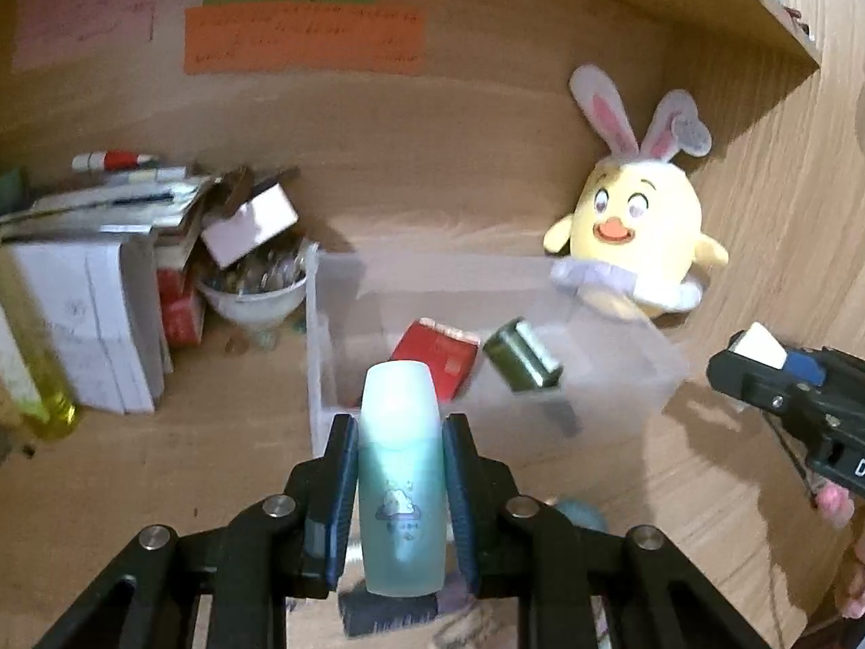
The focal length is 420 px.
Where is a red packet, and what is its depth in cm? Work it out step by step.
Location: (449, 351)
Opposite edges: (404, 334), (468, 374)
Size in pixels = √((468 - 404)² + (374 - 334)²) = 75 px
Actual size ≈ 5.7 cm
Distance = focal length · actual size / size in pixels = 420 · 5.7 / 75 = 31.9 cm
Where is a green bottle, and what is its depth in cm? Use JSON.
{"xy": [53, 418], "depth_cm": 21.5}
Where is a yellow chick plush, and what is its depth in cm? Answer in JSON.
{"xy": [634, 237], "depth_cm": 35.3}
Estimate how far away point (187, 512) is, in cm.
20.5
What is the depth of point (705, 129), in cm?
33.7
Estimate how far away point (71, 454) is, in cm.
21.4
